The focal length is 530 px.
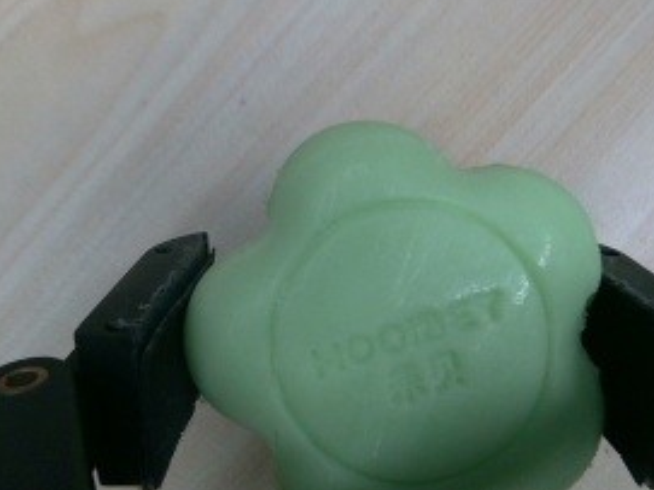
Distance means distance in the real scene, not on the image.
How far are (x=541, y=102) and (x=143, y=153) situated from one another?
0.10 m

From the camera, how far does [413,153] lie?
77 mm

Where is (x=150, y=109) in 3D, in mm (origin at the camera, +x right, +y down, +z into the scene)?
(-46, -35, 136)

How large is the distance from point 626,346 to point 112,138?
4.85 inches

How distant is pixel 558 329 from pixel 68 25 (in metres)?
0.14

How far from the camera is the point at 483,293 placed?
73 mm

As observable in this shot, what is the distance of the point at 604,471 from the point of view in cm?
12.8

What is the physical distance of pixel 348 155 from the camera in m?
0.08

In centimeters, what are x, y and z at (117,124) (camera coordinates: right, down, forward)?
(-5.4, -3.1, 13.5)

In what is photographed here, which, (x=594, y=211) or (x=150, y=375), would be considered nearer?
(x=150, y=375)

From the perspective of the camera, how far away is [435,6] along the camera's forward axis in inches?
5.40

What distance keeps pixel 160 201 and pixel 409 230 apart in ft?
0.27

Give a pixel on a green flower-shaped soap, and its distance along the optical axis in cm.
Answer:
[401, 334], 7.3 cm

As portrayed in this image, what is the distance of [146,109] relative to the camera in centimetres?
13.6

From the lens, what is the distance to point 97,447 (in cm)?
7.2

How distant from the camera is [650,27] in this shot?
137 millimetres

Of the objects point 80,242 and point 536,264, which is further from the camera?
point 80,242

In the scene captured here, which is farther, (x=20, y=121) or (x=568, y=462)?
(x=20, y=121)
